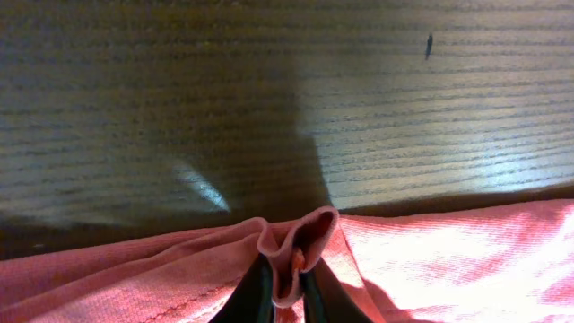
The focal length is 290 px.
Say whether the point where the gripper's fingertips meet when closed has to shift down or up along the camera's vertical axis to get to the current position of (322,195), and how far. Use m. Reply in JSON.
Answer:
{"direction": "up", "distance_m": 0.023}

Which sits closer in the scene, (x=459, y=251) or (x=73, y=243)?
(x=73, y=243)

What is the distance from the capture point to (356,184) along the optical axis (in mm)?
96

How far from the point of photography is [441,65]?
8.2 centimetres

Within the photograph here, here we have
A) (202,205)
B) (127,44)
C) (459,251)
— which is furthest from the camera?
(459,251)

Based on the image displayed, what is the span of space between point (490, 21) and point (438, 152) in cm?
4.1

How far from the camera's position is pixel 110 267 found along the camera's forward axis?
8.6 centimetres

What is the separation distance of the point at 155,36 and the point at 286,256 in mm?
64

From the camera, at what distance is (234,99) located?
0.072 meters

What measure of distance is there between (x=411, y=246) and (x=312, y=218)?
4.5 centimetres

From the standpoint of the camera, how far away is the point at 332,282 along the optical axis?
0.229 ft

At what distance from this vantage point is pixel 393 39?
0.246 ft

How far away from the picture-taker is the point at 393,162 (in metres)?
0.095

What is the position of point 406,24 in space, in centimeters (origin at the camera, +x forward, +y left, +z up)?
(7.4, -3.0, 3.5)

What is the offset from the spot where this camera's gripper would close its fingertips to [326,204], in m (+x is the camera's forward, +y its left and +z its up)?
(0.001, -0.013, 0.020)

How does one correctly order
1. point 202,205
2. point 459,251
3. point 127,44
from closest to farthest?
point 127,44 < point 202,205 < point 459,251

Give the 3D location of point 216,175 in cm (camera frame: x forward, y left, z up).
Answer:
(8.1, 2.0, -0.4)

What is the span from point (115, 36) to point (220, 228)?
0.057 m

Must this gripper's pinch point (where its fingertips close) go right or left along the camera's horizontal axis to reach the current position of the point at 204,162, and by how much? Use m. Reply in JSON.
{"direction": "left", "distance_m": 0.022}

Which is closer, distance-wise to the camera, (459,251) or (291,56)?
(291,56)

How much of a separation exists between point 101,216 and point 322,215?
0.204 feet

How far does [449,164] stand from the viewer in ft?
0.336

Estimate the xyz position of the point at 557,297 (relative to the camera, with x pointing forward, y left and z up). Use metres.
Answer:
(0.145, -0.135, -0.068)

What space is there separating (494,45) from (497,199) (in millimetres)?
66

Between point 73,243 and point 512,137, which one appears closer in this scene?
point 73,243

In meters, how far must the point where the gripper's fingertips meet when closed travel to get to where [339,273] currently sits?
0.021

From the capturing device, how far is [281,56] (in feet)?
0.229
